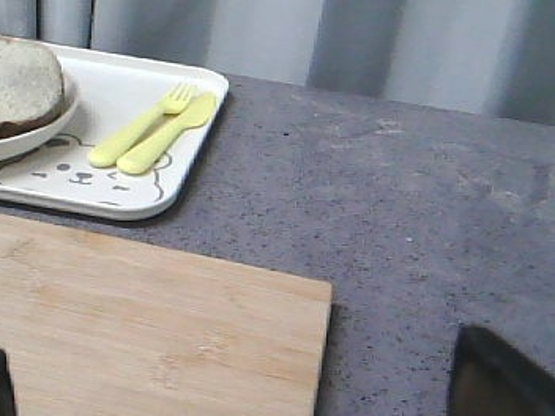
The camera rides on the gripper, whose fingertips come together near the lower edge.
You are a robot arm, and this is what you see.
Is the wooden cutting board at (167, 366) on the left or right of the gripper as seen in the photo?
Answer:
left
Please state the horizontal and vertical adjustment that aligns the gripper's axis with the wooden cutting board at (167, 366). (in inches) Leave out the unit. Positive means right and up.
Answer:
(-1.2, -5.3)
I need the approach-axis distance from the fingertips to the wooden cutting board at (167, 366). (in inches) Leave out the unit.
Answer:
8.2
